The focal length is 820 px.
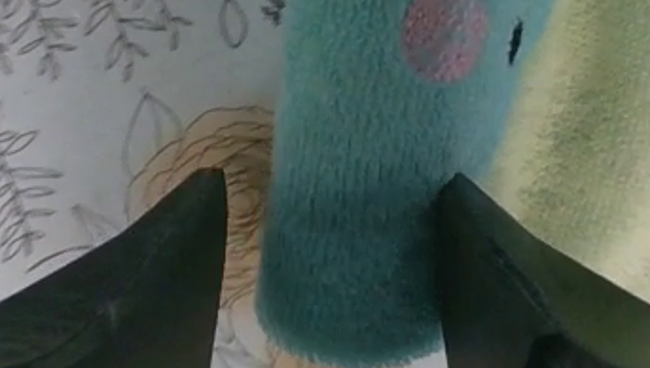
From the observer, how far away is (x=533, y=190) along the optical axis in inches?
6.47

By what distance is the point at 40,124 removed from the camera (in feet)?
0.49

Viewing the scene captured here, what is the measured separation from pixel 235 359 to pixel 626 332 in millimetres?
52

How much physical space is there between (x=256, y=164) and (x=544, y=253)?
7.2 cm

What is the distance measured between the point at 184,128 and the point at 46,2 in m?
0.03

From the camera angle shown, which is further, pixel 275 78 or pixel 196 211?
pixel 275 78

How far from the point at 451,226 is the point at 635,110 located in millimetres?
60

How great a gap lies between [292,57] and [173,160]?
3.9cm

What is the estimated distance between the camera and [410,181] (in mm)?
131

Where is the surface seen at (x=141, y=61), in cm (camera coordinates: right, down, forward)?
(-3.4, -2.3, 15.0)

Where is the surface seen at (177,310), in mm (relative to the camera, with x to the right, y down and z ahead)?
(-15, 13, 87)

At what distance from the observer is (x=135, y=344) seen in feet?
0.25

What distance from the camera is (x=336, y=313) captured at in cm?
13.6

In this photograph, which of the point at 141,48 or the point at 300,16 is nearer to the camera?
the point at 300,16

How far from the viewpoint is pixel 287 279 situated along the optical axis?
13.6 centimetres

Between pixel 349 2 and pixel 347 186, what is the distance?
0.03m

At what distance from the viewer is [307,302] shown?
13.6cm

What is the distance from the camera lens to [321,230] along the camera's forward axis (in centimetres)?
13.3

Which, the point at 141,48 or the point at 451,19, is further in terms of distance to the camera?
the point at 141,48

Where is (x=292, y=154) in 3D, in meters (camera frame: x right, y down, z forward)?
(-0.005, -0.005, 0.132)

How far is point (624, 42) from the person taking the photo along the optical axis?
15.8 centimetres
